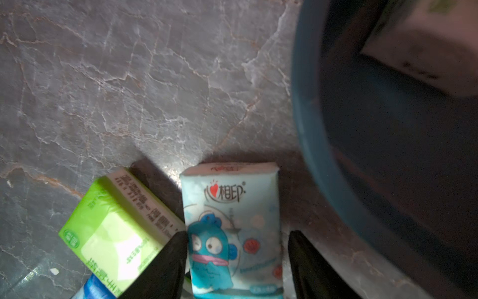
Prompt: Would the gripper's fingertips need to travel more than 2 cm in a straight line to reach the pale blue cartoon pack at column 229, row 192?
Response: yep

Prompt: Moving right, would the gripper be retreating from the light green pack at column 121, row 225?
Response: yep

